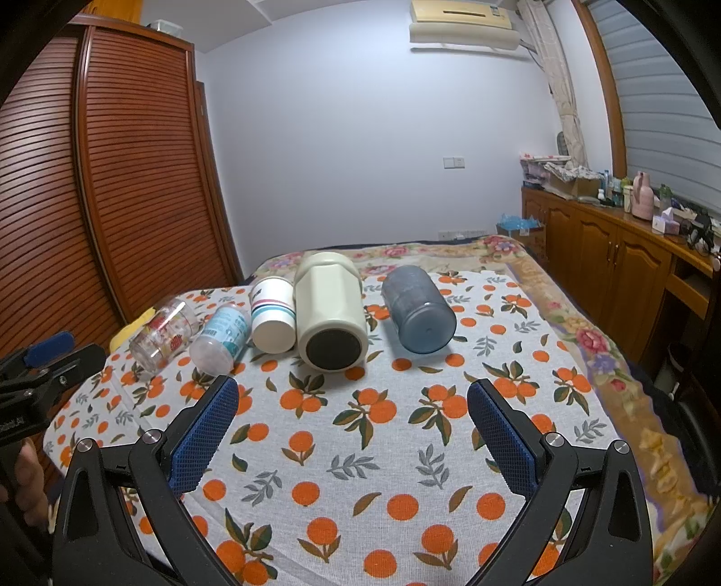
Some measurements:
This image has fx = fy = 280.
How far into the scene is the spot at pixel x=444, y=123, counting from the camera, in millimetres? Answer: 1727 millimetres
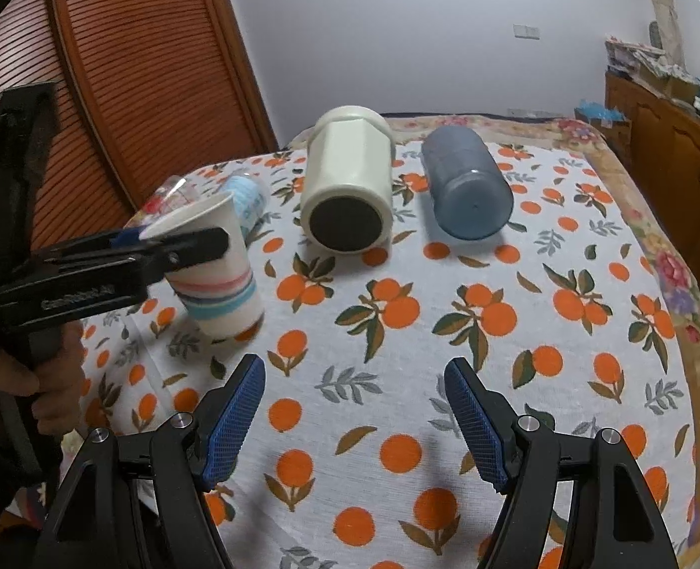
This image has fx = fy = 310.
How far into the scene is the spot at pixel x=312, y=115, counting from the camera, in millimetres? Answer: 2103 millimetres
